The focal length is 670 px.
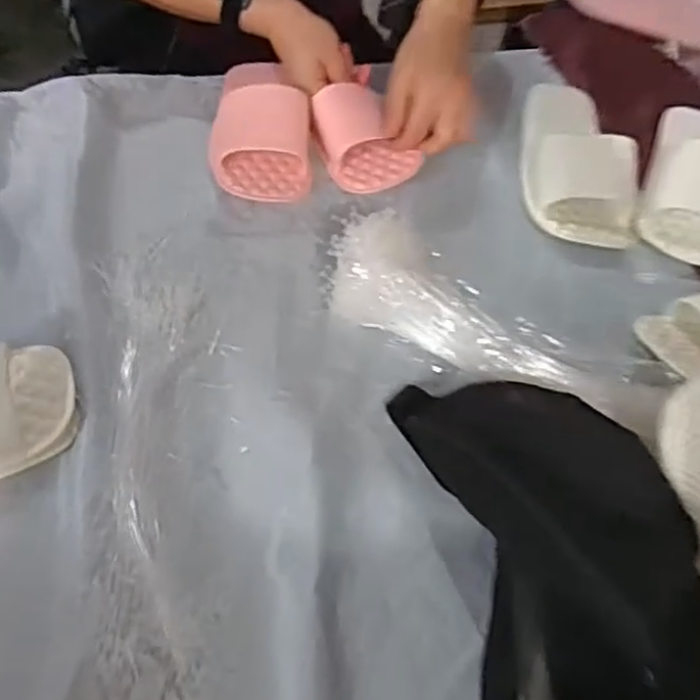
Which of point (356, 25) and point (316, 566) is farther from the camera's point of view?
point (356, 25)

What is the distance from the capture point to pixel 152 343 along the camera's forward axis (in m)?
0.54

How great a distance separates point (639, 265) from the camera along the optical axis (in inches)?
26.85

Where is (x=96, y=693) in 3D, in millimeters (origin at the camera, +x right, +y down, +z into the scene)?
(-162, 218, 392)

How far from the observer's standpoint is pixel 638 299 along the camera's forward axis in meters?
0.66

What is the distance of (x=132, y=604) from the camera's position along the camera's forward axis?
41.9cm

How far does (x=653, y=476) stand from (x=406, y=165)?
0.37m

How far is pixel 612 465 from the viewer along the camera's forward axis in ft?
1.58

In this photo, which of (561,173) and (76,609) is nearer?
(76,609)

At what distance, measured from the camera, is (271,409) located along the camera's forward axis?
533mm

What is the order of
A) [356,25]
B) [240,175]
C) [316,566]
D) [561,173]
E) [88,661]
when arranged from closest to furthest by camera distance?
[88,661], [316,566], [240,175], [561,173], [356,25]

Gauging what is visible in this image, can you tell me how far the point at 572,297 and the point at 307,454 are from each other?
0.29 meters

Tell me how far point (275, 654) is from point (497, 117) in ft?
2.05

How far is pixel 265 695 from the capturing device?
415mm

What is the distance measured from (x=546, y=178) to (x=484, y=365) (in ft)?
0.88

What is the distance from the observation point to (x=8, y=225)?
1.931 feet

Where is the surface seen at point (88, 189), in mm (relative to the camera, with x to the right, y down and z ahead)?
(-259, -156, 629)

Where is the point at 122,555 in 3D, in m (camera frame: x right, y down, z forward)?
(-0.158, 0.141, 0.431)

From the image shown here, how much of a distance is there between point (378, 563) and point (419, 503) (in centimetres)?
5.9

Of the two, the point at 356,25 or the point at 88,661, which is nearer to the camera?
the point at 88,661

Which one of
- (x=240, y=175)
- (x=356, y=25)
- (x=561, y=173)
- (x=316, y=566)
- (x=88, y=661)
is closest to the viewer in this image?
(x=88, y=661)

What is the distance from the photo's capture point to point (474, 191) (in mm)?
710

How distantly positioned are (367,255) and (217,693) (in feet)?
1.16
